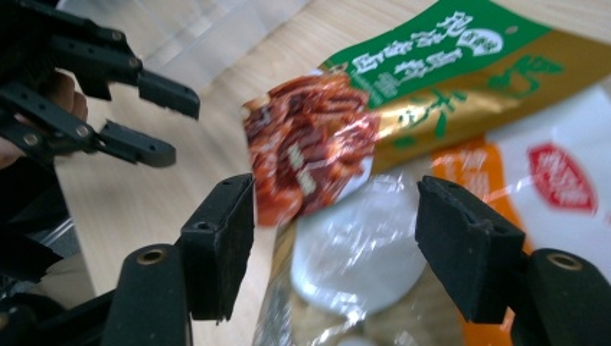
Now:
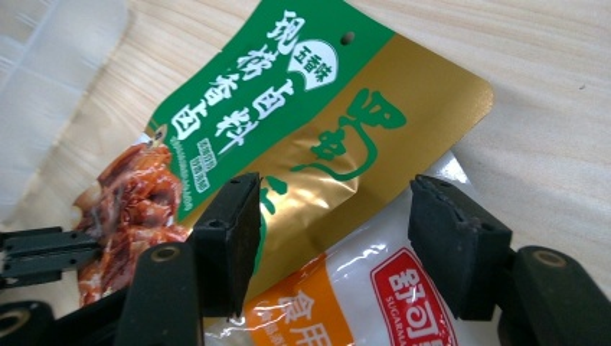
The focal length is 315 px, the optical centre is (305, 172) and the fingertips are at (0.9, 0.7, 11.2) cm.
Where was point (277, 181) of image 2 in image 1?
[459, 95]
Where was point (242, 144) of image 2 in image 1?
[422, 77]
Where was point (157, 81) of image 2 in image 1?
[332, 39]
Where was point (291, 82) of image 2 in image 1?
[460, 50]
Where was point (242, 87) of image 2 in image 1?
[416, 49]
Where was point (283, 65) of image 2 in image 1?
[452, 41]
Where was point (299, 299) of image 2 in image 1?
[474, 157]
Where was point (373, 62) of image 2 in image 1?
[535, 43]
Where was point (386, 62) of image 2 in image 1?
[547, 43]
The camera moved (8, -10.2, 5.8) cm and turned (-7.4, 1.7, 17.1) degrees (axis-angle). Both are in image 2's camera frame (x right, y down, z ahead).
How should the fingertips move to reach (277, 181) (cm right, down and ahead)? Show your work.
In image 1: (459, 95)
Lens distortion: small
Without the rotation = (459, 95) rotated by (7.4, -1.7, -17.1) degrees = (419, 9)
Parallax in y = 9 - 181 = -172 px
Pixels from centre = 9 - 172 = -163 px
Depth = (focal length × move down - pixels from centre × move ahead) / parallax = (315 × (-10.2) - (-163) × 5.8) / (-172) = (-3213 - (-945.4)) / (-172) = -2267.6 / (-172) = 13.2 cm
Right of the camera = (x - centre x) × depth / focal length = (277 - 305) × 13.2 / 315 = -1.2 cm
Down from the camera = (y - centre y) × depth / focal length = (181 - 172) × 13.2 / 315 = 0.4 cm
From the fingertips = (right, down, depth) - fingertips = (-1.2, 0.4, 13.2) - (0.9, 0.7, 11.2) = (-2.1, -0.3, 2.0) cm
Would closing now pinch that exact spot? no
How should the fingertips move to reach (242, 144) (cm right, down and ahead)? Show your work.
In image 1: (422, 77)
Lens distortion: small
Without the rotation = (422, 77) rotated by (7.4, -1.7, -17.1) degrees = (377, 1)
Parallax in y = 1 - 144 = -143 px
Pixels from centre = 1 - 172 = -171 px
Depth = (focal length × move down - pixels from centre × move ahead) / parallax = (315 × (-10.2) - (-171) × 5.8) / (-143) = (-3213 - (-991.8)) / (-143) = -2221.2 / (-143) = 15.5 cm
Right of the camera = (x - centre x) × depth / focal length = (242 - 305) × 15.5 / 315 = -3.1 cm
Down from the camera = (y - centre y) × depth / focal length = (144 - 172) × 15.5 / 315 = -1.4 cm
From the fingertips = (right, down, depth) - fingertips = (-3.1, -1.4, 15.5) - (0.9, 0.7, 11.2) = (-4.0, -2.1, 4.3) cm
Would closing now pinch that exact spot? no
